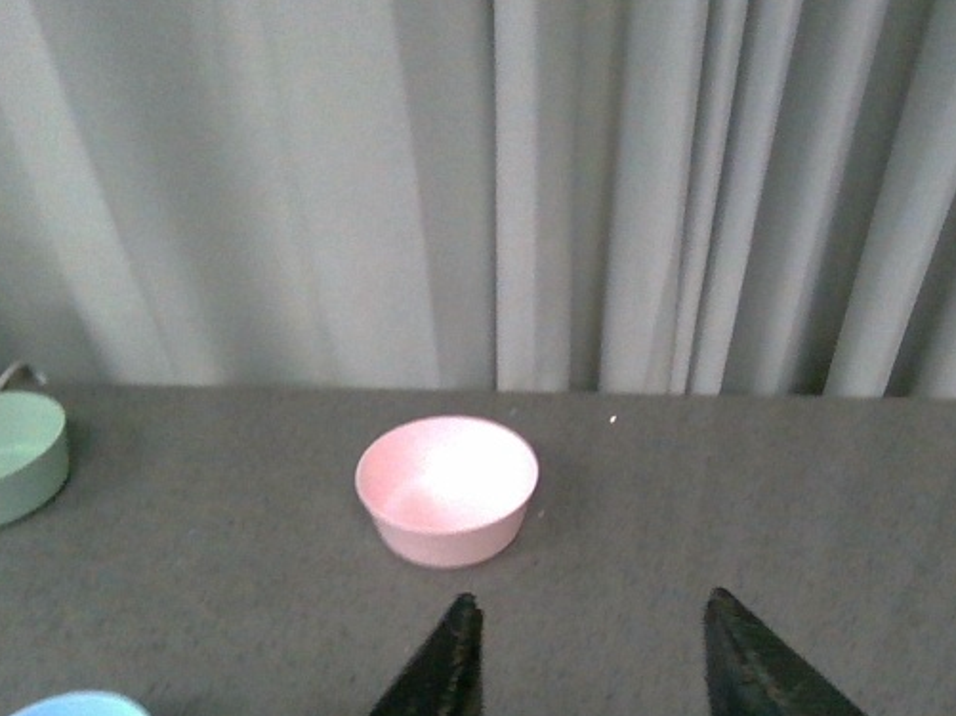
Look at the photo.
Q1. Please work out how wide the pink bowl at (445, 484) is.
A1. Approximately 11.4 cm

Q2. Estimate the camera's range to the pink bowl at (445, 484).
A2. Approximately 56.0 cm

